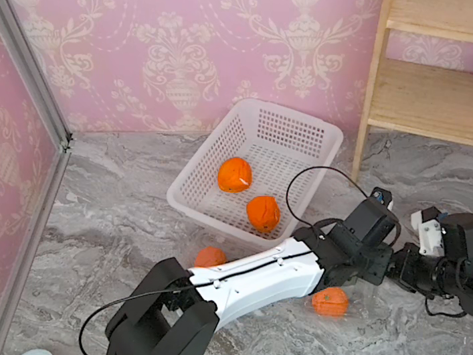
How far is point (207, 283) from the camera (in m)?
0.53
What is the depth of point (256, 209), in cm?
100.8
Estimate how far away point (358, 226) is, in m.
0.69
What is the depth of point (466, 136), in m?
0.94
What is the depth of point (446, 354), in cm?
88.7
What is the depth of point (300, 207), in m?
0.96
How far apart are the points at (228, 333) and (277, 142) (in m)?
0.47
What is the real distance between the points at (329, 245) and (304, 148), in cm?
52.1
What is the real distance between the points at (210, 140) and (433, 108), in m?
0.47
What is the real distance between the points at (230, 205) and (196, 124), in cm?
26.8
